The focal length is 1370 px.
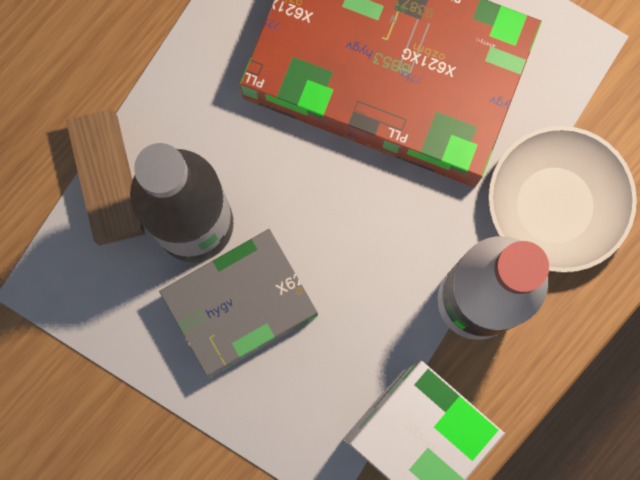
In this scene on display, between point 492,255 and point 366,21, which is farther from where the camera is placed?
point 366,21

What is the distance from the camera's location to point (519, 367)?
1026 mm

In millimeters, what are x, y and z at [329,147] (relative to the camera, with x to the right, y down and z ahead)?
(7, -71, 1045)

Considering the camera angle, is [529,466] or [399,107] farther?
[529,466]

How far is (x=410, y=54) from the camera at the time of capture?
3.293ft

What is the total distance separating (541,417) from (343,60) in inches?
11.94

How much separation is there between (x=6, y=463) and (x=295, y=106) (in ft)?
1.116

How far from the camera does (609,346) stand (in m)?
1.901

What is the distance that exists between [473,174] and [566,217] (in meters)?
0.089

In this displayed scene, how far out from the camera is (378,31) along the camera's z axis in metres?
1.006

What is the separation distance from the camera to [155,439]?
1.019 meters

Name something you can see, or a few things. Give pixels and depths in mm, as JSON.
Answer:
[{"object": "bottle", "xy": [181, 202], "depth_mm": 853}, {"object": "block", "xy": [104, 176], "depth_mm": 1015}]

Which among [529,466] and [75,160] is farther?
[529,466]

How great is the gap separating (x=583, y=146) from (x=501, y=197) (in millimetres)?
72

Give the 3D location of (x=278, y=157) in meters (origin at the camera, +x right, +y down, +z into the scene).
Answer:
(-0.032, -0.063, 1.044)

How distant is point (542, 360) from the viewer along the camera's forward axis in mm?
1027

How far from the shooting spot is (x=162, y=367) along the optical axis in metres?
1.023

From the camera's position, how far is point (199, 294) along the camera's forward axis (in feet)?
3.264
